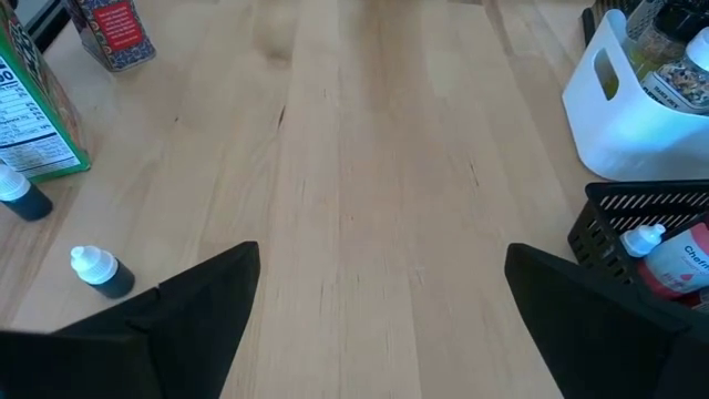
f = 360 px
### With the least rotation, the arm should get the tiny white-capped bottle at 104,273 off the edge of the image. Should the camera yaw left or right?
right

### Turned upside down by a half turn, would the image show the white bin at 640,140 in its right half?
no

